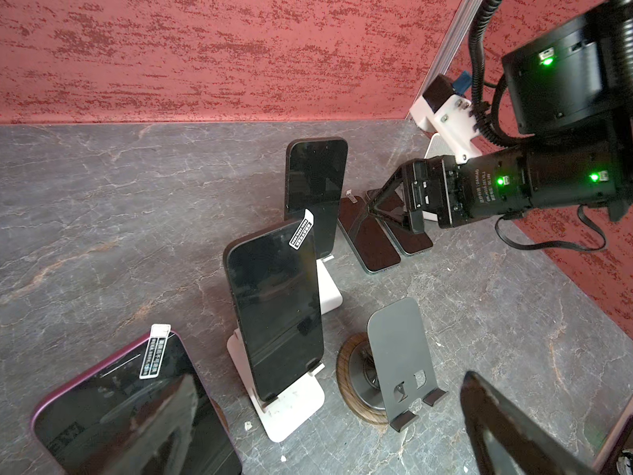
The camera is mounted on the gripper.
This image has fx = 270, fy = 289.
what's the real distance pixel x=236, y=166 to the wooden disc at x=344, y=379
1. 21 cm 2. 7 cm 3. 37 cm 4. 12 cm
3

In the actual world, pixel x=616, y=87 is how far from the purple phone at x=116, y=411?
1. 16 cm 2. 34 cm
2

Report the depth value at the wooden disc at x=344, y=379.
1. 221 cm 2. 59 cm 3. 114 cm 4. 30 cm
4

